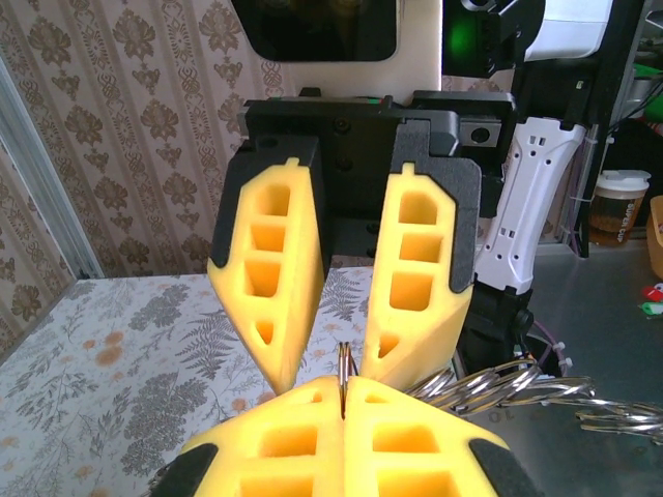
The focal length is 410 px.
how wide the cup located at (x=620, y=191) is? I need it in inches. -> The cup located at (x=620, y=191): about 3.1 inches.
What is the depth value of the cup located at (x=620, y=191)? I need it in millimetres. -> Around 721 millimetres.
